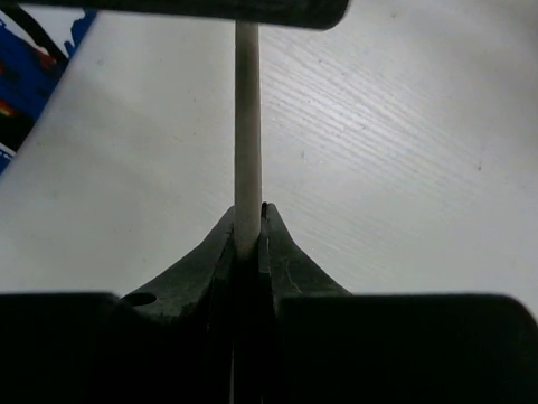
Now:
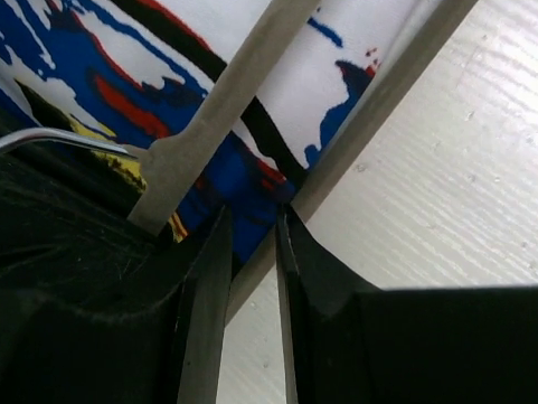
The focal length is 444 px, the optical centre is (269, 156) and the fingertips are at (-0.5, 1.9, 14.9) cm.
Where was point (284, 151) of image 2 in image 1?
[51, 44]
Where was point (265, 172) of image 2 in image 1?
[42, 57]
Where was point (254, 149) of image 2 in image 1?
[31, 42]
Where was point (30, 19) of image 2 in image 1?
out of view
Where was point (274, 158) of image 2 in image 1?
[46, 47]
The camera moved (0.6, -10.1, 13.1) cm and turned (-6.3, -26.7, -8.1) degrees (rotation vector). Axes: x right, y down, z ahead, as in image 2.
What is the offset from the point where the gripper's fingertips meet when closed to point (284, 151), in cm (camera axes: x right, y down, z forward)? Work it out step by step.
Same point in image 1: (51, 44)
Lens distortion: small
Without the rotation = (51, 44) rotated by (6.3, 26.7, 8.1) degrees = (289, -10)
Parallax in y = -10 − 151 = -161 px
Pixels from centre = -10 − 156 = -166 px
Depth = (focal length × move down − pixels from centre × move ahead) / parallax = (444 × (-10.1) − (-166) × 13.1) / (-161) = (-4484.4 − (-2174.6)) / (-161) = -2309.8 / (-161) = 14.3 cm
Right of the camera = (x − centre x) × depth / focal length = (284 − 269) × 14.3 / 444 = 0.5 cm
Down from the camera = (y − centre y) × depth / focal length = (151 − 156) × 14.3 / 444 = -0.2 cm
Offset = (right, down, depth) − fingertips = (0.5, -0.2, 14.3) − (-0.5, 1.9, 14.9) = (1.0, -2.1, -0.6) cm
Is that point where the fingertips would close? maybe
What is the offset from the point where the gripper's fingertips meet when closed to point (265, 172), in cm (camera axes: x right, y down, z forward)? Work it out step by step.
Same point in image 1: (42, 57)
Lens distortion: small
Without the rotation = (42, 57) rotated by (6.3, 26.7, 8.1) degrees = (280, 2)
Parallax in y = 2 − 172 = -170 px
Pixels from centre = 2 − 156 = -154 px
Depth = (focal length × move down − pixels from centre × move ahead) / parallax = (444 × (-10.1) − (-154) × 13.1) / (-170) = (-4484.4 − (-2017.4)) / (-170) = -2467 / (-170) = 14.5 cm
Right of the camera = (x − centre x) × depth / focal length = (265 − 269) × 14.5 / 444 = -0.1 cm
Down from the camera = (y − centre y) × depth / focal length = (172 − 156) × 14.5 / 444 = 0.5 cm
Offset = (right, down, depth) − fingertips = (-0.1, 0.5, 14.5) − (-0.5, 1.9, 14.9) = (0.4, -1.4, -0.4) cm
Is that point where the fingertips would close? maybe
